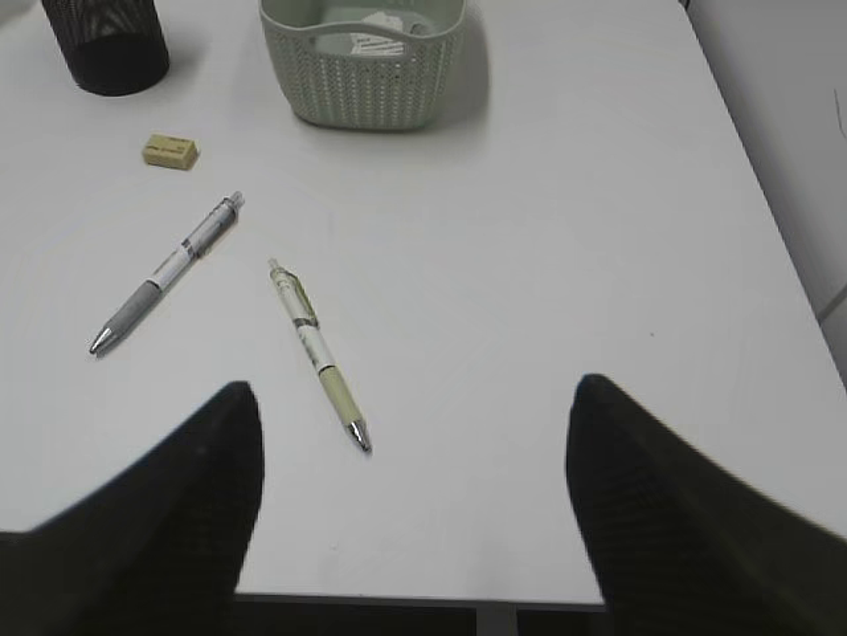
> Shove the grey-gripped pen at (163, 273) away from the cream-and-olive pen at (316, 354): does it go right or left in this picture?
left
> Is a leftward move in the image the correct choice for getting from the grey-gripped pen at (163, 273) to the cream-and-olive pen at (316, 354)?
no
